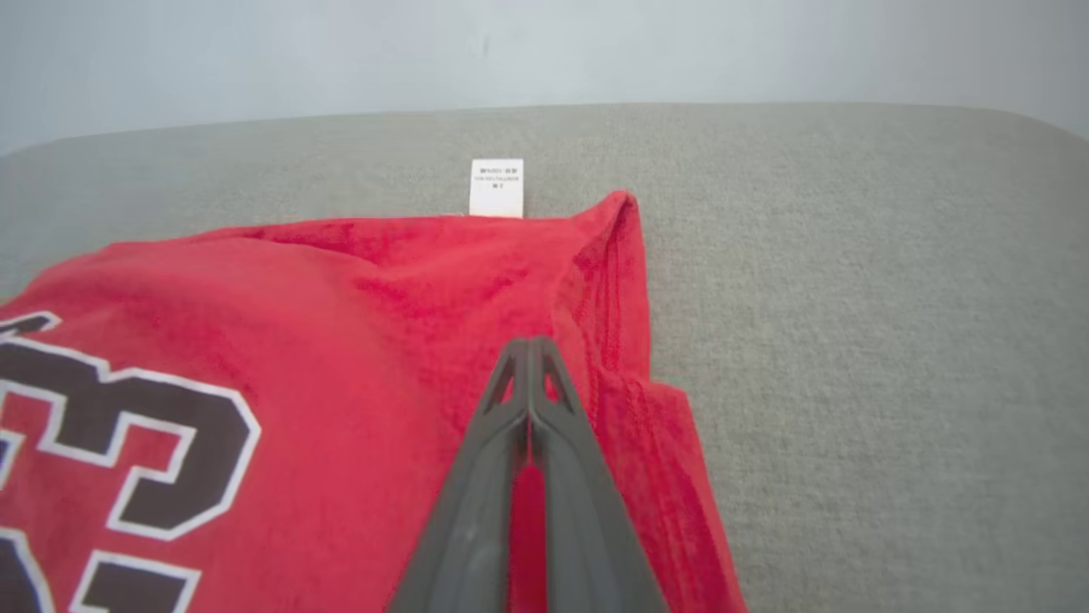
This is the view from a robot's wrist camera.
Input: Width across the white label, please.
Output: 0.026 metres
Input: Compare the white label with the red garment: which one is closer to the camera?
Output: The red garment
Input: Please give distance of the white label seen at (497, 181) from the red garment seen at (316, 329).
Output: 0.112 metres
